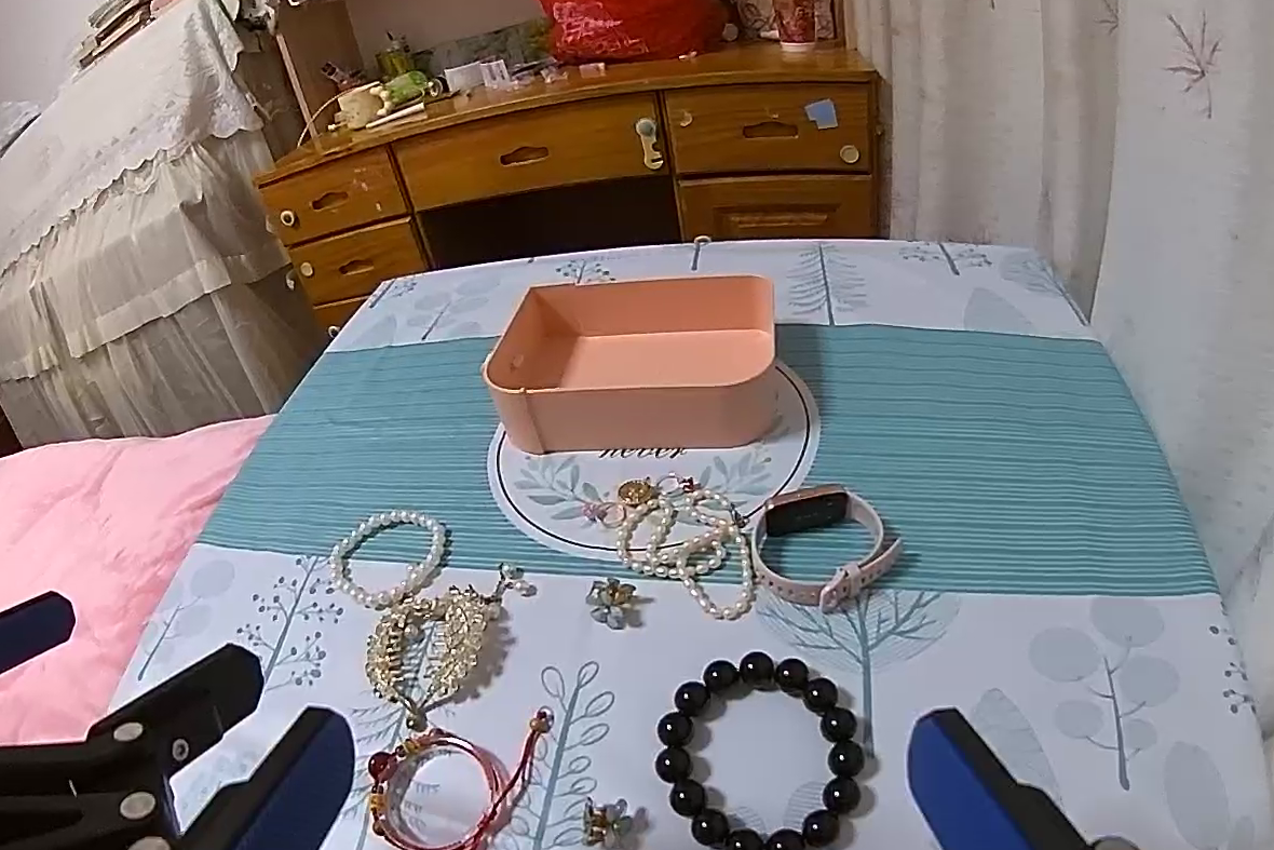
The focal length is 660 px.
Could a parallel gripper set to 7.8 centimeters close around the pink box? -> No.
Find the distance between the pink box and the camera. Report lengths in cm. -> 44.9 centimeters.
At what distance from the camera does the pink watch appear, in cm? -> 31.9 centimeters.
